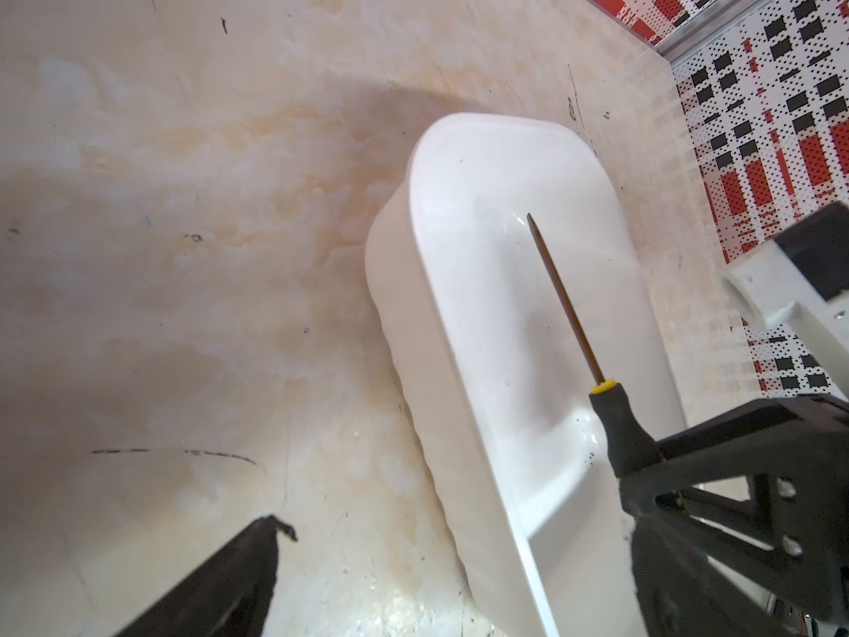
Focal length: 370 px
Is the screwdriver leftwards compared to the claw? True or false?
=> false
Question for the scene: gripper goes 56 millimetres ahead in its facing direction — is the screwdriver still beyond it? True or false?
=> true
